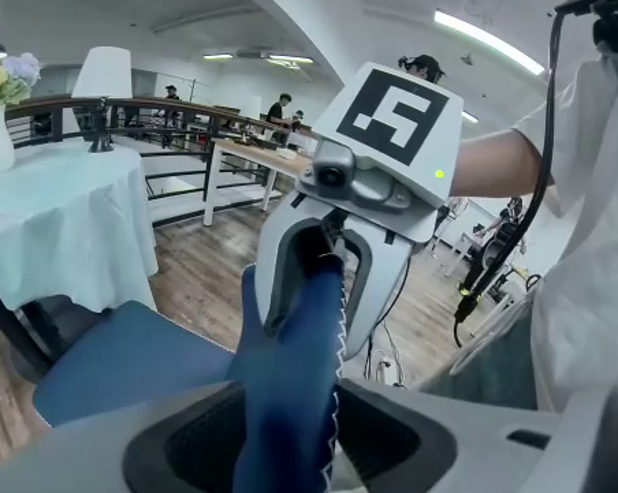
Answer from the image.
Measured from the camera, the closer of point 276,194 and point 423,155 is point 423,155.
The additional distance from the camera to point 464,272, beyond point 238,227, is 1.80 m.
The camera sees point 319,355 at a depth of 0.10 m.
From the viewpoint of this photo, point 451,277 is 3.16 m away.
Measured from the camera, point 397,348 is 1.31 m away.
